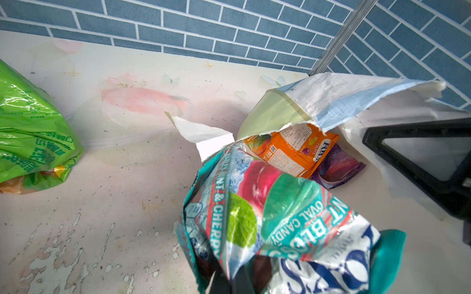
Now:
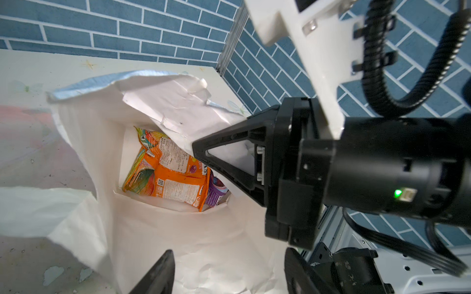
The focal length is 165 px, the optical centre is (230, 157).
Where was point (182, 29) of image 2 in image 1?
[288, 35]
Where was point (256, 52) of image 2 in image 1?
[366, 57]
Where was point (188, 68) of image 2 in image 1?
[283, 73]
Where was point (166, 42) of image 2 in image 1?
[269, 47]
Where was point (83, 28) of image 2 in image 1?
[211, 36]
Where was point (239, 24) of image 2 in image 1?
[349, 28]
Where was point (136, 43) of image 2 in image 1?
[244, 49]
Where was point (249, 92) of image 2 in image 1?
hidden
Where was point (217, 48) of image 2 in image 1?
[316, 54]
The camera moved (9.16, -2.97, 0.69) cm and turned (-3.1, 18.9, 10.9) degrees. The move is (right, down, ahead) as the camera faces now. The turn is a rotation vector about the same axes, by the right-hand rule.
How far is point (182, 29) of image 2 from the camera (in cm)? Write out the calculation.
In image 1: (288, 35)
Lens distortion: small, but non-square pixels can throw off triangulation
Depth ≈ 56.0 cm
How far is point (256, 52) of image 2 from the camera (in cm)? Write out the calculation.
In image 1: (366, 57)
Lens distortion: small, but non-square pixels can throw off triangulation
Depth ≈ 66.7 cm
